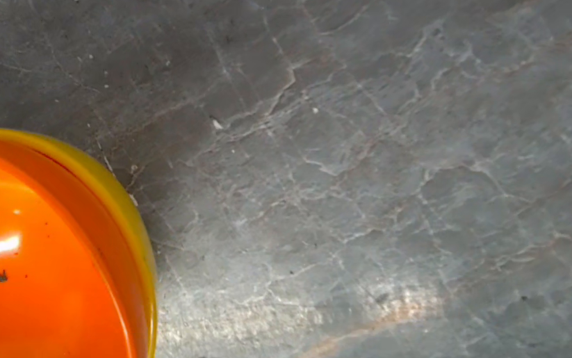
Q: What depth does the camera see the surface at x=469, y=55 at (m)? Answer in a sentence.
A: The surface at x=469, y=55 has a depth from the camera of 0.191 meters.
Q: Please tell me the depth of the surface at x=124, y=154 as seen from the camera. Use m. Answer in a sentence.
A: Seen from the camera, the surface at x=124, y=154 lies at a depth of 0.193 meters.
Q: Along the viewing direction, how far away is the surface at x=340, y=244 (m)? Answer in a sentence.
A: Relative to the camera, the surface at x=340, y=244 sits at a depth of 0.205 meters.
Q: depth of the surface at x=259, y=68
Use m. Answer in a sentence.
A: The distance from the camera to the surface at x=259, y=68 is 0.188 meters.
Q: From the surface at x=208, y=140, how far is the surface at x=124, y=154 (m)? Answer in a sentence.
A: A straight line from the surface at x=208, y=140 to the surface at x=124, y=154 would be 0.037 meters long.
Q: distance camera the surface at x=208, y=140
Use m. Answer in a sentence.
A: From the viewpoint of this photo, the surface at x=208, y=140 is 0.193 meters away.
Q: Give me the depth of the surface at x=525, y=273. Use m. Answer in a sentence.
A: The surface at x=525, y=273 sits 0.209 meters from the camera.
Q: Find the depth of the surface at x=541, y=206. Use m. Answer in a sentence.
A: The surface at x=541, y=206 appears at a camera distance of 0.204 meters.
